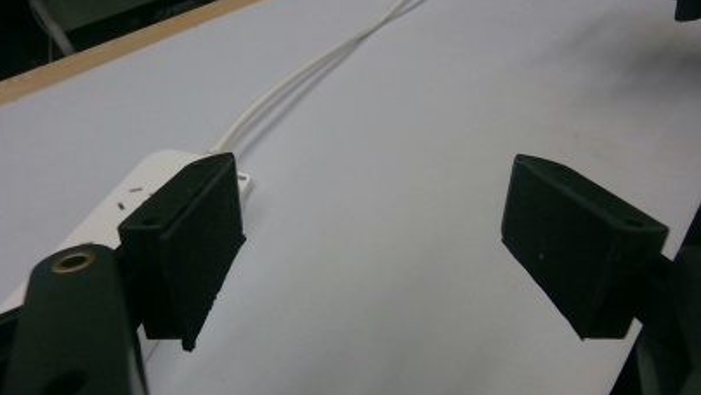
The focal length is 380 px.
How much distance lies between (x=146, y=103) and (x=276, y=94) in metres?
0.13

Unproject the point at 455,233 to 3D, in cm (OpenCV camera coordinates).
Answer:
(6.6, 2.2, 23.9)

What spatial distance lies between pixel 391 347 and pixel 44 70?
1.633ft

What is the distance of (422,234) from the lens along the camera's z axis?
240mm

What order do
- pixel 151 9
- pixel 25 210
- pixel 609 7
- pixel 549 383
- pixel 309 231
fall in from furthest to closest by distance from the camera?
pixel 151 9, pixel 609 7, pixel 25 210, pixel 309 231, pixel 549 383

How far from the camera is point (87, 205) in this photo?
0.877ft

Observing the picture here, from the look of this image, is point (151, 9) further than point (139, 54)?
Yes

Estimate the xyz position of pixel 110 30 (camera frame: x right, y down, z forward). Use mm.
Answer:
(-934, -651, 1439)

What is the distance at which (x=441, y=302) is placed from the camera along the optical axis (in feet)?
0.68

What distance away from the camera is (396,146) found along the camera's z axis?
297 mm

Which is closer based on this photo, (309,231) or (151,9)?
(309,231)

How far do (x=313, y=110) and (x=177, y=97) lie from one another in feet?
0.44

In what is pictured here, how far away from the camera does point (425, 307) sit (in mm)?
207

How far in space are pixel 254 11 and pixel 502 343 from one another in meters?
0.47

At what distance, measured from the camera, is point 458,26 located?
0.43 m

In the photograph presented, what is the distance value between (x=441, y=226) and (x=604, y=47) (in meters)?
0.30

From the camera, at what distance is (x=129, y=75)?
0.39m

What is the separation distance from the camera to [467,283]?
0.22m

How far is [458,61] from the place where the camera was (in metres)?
0.38

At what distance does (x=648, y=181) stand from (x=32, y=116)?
512 mm

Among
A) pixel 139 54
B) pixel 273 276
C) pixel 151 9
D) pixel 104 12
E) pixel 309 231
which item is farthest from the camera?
pixel 151 9

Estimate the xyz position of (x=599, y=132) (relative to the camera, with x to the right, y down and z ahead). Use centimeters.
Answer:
(19.7, -5.2, 29.7)

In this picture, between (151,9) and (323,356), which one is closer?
(323,356)
